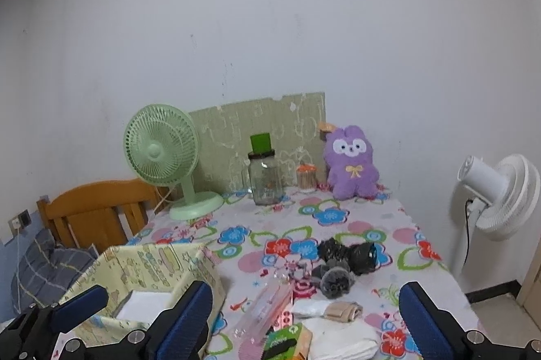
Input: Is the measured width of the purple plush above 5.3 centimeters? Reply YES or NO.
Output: YES
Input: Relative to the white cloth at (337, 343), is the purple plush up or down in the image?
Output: up
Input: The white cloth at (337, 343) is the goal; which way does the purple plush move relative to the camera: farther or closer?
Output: closer
